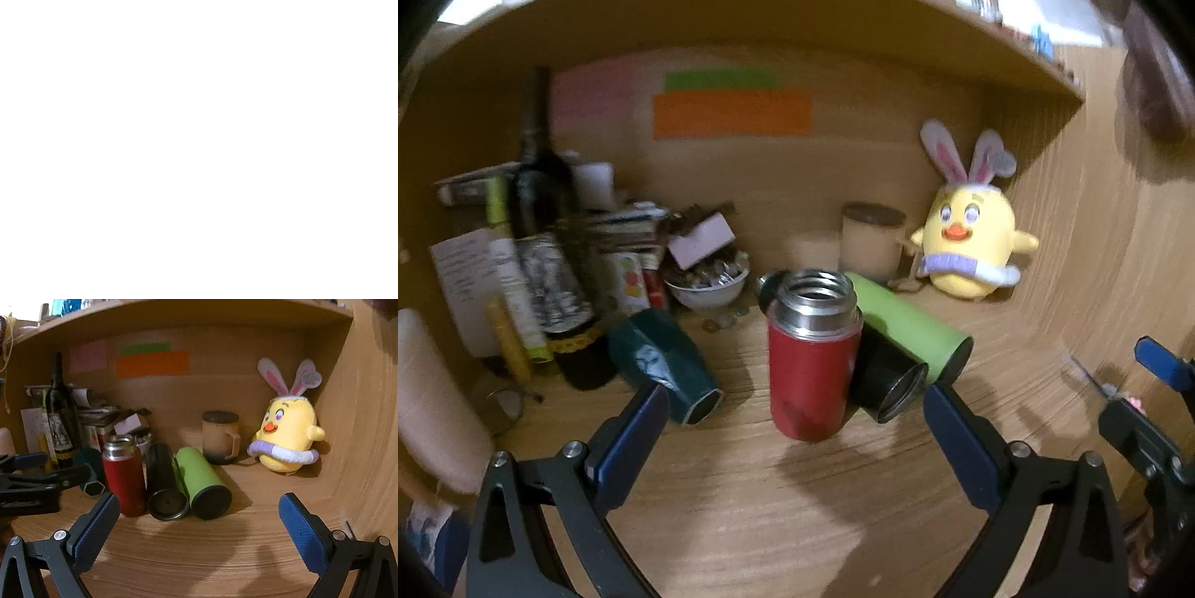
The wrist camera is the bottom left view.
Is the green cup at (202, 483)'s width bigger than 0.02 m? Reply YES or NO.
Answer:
YES
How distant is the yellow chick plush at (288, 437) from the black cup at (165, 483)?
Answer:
I'd say 0.254 m.
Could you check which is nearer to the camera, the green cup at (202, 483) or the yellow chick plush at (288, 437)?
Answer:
The green cup is closer.
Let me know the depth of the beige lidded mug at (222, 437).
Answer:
I'd estimate 0.424 m.
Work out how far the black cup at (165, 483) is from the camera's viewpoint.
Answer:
The camera is 0.275 m from the black cup at (165, 483).
